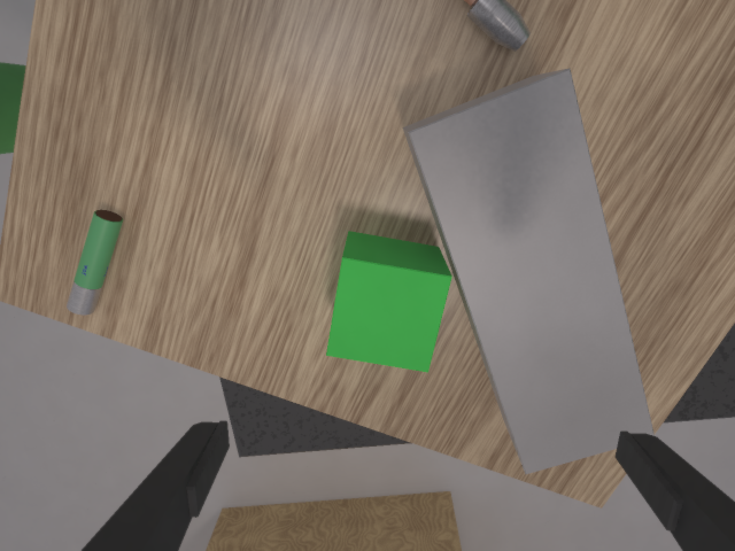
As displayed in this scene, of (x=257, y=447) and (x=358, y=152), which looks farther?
(x=257, y=447)

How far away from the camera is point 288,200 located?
0.190m

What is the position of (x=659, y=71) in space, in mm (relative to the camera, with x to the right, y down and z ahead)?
(105, -73, 172)

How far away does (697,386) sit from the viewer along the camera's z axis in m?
0.216

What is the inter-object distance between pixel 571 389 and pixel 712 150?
0.105 m

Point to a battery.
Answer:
(94,262)

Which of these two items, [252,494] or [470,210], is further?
[252,494]

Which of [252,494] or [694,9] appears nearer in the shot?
[694,9]

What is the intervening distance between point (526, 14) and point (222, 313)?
0.164 metres

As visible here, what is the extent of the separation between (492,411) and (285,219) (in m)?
0.126

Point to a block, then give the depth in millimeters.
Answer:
(388, 302), 163 millimeters

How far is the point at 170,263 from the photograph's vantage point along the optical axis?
20.0 cm

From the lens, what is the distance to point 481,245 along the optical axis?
15.7 centimetres

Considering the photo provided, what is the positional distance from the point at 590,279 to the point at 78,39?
0.650 ft

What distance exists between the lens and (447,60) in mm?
172

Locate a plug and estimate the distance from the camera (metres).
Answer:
[500, 22], 0.158 metres

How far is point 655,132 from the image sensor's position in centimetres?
17.9

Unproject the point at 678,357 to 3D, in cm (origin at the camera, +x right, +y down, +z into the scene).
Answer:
(13.5, 3.6, 20.9)

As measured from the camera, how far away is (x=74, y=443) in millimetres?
1213

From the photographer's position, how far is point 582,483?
23.2cm
